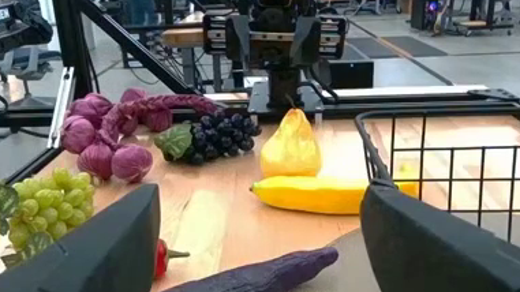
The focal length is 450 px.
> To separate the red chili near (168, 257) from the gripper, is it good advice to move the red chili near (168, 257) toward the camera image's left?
Yes.
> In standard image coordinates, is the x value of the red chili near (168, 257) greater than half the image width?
No.
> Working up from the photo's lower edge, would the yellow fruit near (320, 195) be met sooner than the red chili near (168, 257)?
No.
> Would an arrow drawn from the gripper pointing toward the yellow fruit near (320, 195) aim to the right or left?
Right.
